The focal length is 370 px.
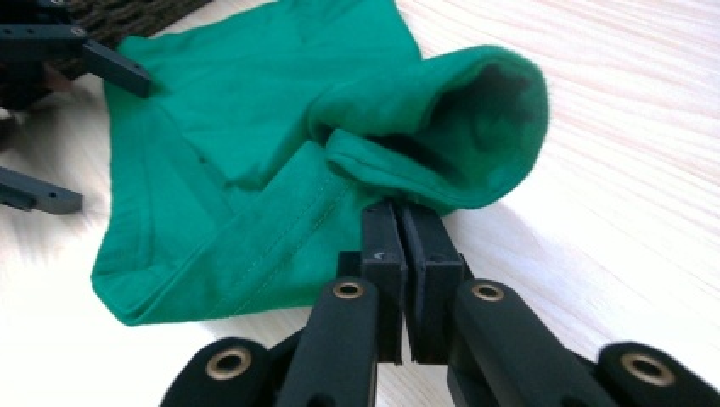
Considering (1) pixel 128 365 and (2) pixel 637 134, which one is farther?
(2) pixel 637 134

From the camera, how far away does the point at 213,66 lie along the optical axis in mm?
270

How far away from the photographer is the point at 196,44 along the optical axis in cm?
28.9

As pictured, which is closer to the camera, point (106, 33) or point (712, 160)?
point (712, 160)

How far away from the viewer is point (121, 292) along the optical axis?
179 millimetres

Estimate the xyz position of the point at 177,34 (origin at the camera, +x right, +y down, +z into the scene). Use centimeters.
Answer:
(-14.8, -13.7, 29.7)

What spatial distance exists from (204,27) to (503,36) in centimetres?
23.1

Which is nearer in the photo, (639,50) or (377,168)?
(377,168)

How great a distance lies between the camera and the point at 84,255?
19.9cm

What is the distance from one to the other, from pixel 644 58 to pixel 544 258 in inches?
5.93

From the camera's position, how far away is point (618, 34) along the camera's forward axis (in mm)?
230

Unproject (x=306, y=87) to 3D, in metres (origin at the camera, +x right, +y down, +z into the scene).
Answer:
(-0.036, -0.078, 0.248)

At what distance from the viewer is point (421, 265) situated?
0.247 feet

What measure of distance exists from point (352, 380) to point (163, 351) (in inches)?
5.95

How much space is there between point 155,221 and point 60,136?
122 millimetres

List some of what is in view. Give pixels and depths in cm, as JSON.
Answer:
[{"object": "green shirt", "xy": [253, 170], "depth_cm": 21.0}]

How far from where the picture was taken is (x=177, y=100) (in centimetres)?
25.4

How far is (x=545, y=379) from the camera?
49 mm
